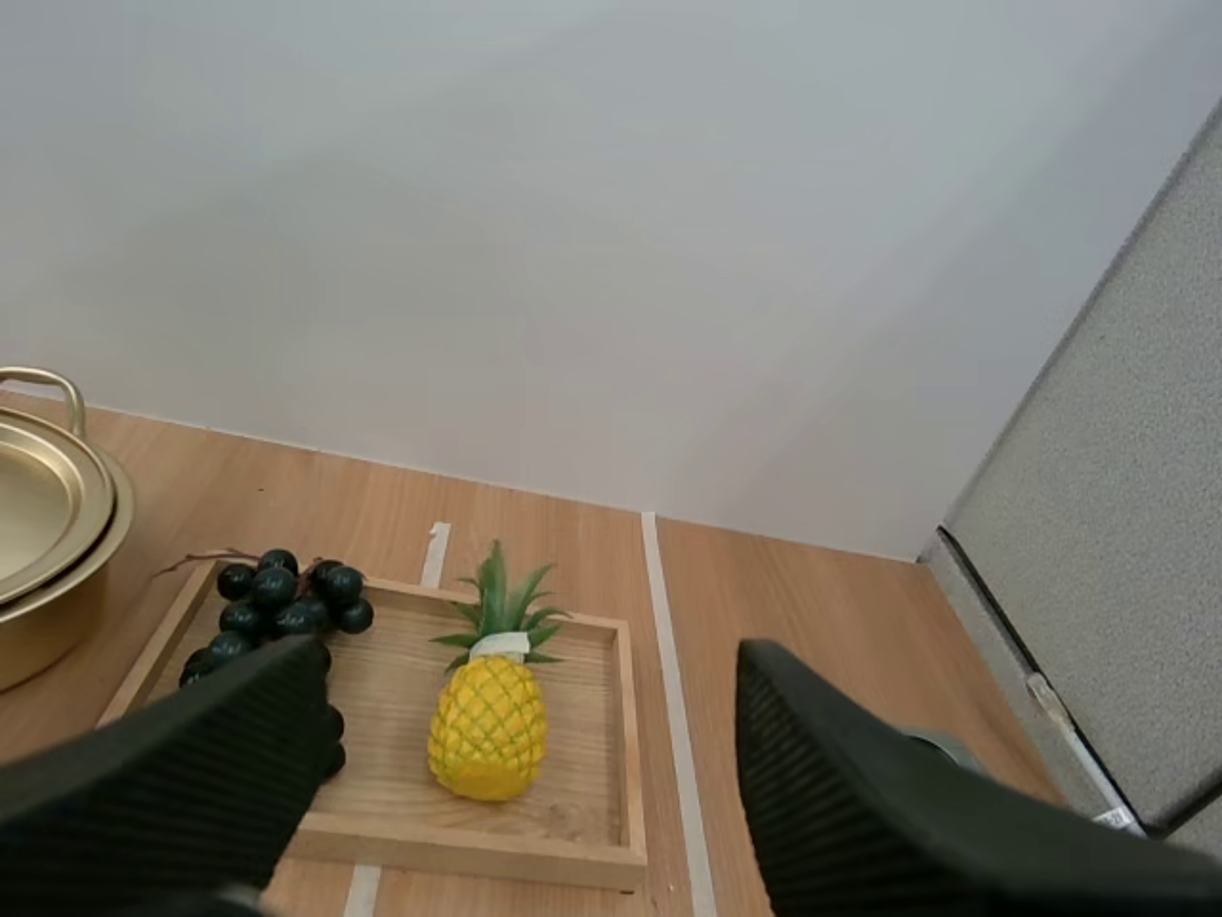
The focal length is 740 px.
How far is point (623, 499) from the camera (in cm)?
62.0
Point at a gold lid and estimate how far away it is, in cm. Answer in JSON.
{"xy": [58, 488], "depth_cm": 38.7}
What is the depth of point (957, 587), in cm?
63.1
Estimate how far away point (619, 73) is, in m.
0.44
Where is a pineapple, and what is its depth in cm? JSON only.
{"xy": [489, 721], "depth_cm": 34.6}
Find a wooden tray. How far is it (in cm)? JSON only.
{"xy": [575, 830], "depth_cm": 37.2}
